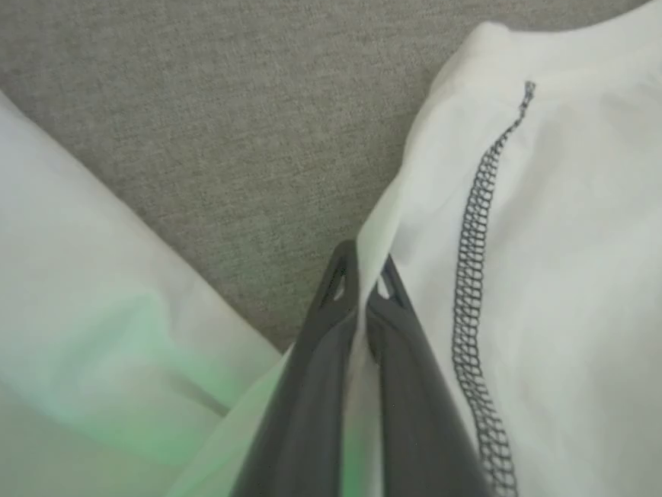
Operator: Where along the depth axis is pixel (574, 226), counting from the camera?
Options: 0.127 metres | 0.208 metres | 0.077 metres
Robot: 0.127 metres
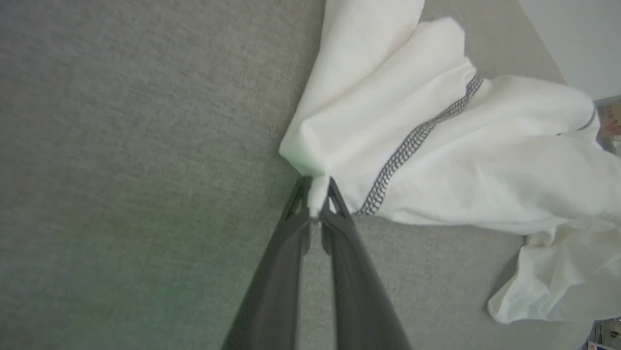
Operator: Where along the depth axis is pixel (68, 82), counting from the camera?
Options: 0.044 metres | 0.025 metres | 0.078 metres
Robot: 0.078 metres
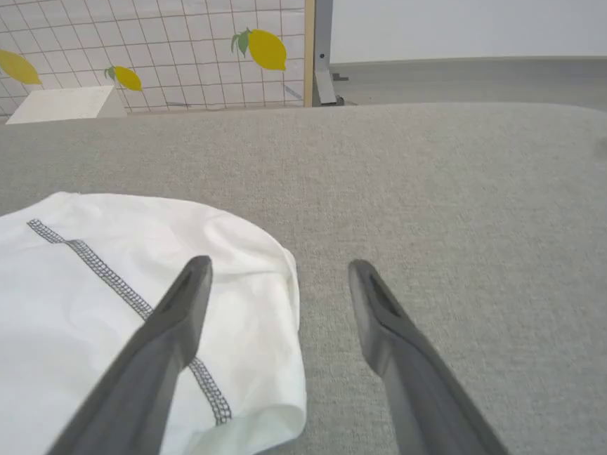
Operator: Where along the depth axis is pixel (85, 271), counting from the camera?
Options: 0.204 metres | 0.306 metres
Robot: 0.204 metres
